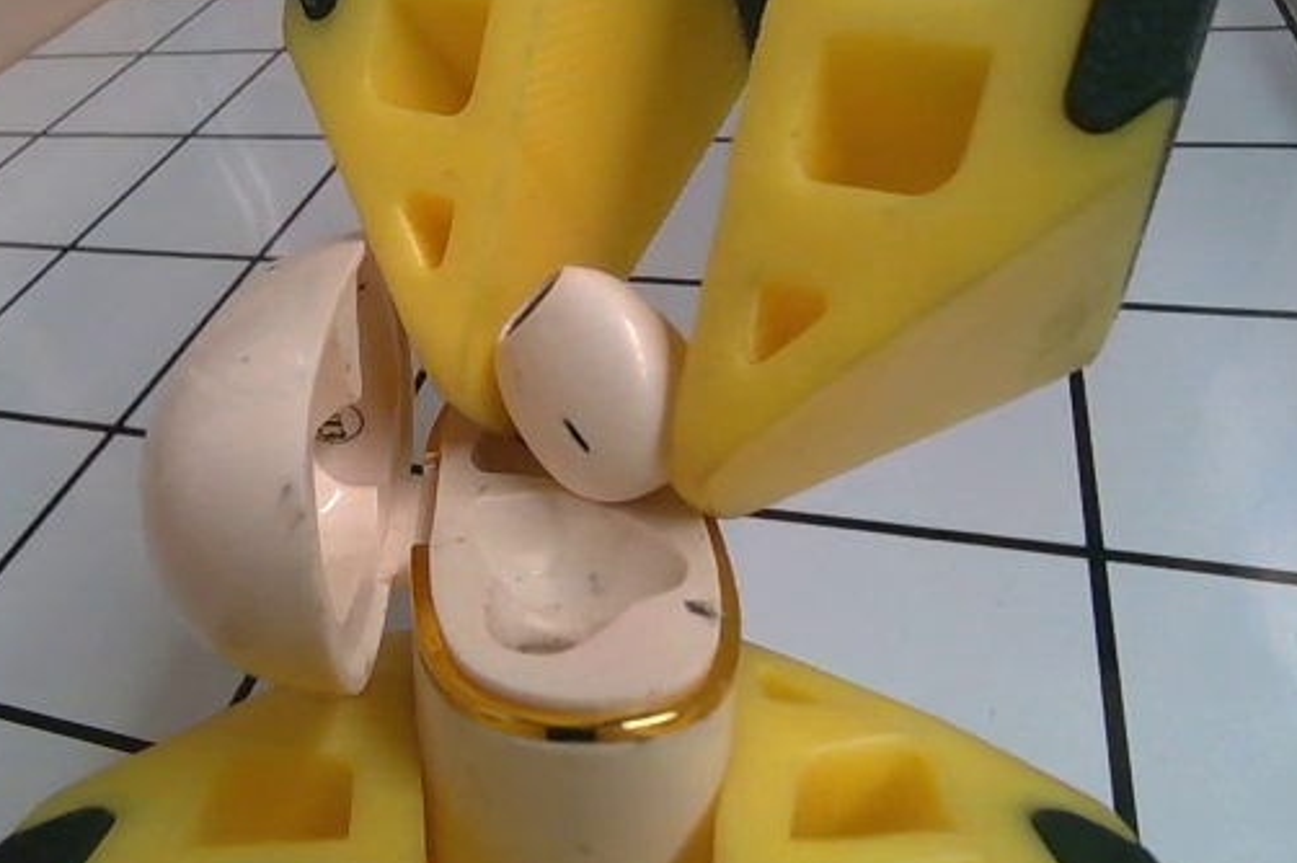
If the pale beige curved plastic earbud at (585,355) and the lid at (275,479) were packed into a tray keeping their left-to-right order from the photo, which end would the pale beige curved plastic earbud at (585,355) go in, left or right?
right
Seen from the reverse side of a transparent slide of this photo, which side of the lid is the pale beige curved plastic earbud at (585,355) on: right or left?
left
